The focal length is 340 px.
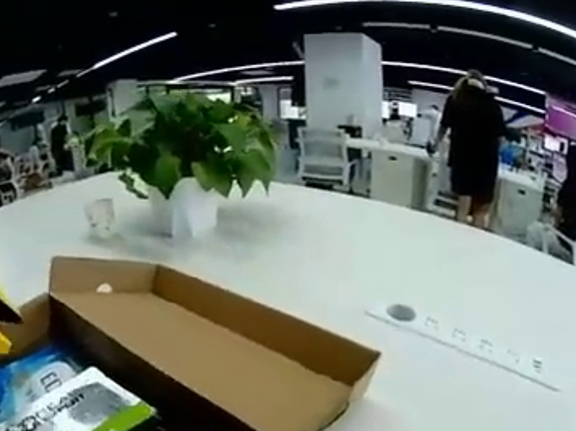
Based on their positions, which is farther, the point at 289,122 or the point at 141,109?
the point at 289,122

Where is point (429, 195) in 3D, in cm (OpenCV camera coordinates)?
(133.2, -25.3, 307.1)

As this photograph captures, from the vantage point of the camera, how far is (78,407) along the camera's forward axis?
0.588 feet

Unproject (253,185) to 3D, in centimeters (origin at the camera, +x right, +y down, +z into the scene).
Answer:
(-11.3, -10.4, 117.6)

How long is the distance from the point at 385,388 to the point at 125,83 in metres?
7.131

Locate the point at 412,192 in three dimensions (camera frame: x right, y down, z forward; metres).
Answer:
(1.140, -0.262, 3.011)

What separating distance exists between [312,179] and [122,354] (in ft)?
10.651

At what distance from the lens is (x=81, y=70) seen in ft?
17.392

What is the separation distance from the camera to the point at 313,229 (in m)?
0.754

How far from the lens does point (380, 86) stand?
5713 millimetres

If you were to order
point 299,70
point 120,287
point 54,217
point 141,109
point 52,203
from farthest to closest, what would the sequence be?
point 299,70 → point 52,203 → point 54,217 → point 141,109 → point 120,287

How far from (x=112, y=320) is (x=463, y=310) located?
46.7cm

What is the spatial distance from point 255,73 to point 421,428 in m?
6.596

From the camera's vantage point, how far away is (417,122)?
518.8cm

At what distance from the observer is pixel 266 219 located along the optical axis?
2.659 ft

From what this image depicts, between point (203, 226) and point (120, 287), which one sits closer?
point (120, 287)

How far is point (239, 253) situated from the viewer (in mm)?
607

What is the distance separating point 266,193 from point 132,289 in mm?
706

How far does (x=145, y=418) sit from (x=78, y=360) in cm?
13.0

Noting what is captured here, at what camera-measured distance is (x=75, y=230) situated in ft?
2.477

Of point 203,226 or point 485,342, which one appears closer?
point 485,342

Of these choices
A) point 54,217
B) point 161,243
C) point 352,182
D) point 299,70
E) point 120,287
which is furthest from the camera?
point 299,70

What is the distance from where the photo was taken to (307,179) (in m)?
3.430
